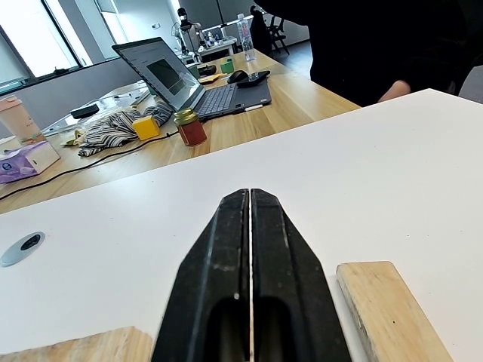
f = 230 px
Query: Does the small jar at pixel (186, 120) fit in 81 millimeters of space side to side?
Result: Yes.
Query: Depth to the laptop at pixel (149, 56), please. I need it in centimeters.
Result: 67.4 centimeters.
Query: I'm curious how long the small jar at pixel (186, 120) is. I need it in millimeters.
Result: 76 millimeters.
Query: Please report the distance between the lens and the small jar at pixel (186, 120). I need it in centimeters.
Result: 48.3 centimeters.
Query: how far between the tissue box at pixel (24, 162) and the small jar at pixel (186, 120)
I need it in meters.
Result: 0.471 meters.
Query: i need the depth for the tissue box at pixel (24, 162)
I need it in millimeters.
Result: 592 millimeters.
